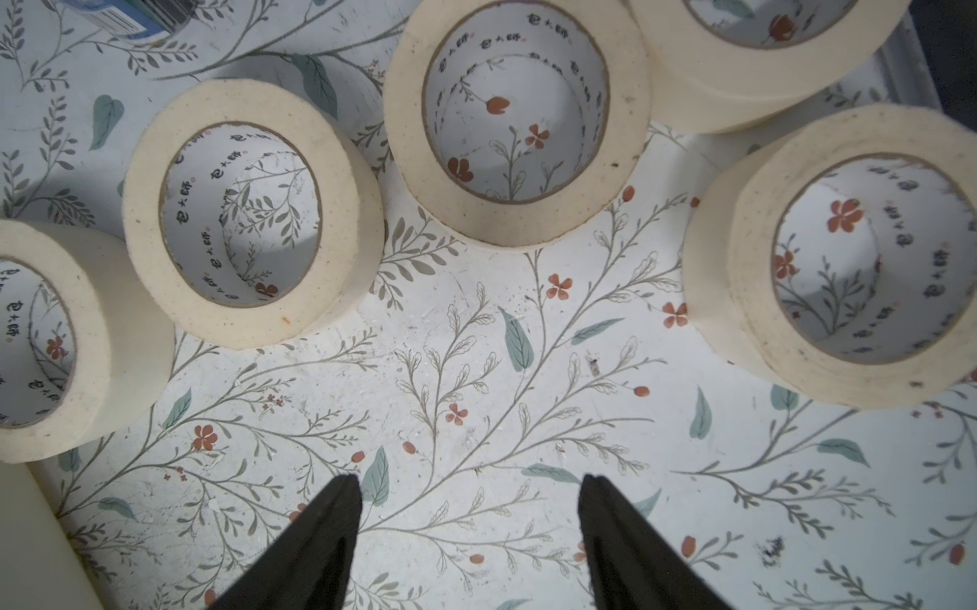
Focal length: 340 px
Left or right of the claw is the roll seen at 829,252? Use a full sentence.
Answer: The side of the gripper that the roll seen at 829,252 is on is the right.
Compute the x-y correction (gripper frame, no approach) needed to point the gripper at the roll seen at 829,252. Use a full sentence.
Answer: To center the roll seen at 829,252 on the tool axis, the gripper moves 184 millimetres to the right and 29 millimetres up.
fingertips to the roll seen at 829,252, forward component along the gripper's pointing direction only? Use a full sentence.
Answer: Ignoring sideways offset, the roll seen at 829,252 is ahead of the fingertips along the approach axis by 108 millimetres.
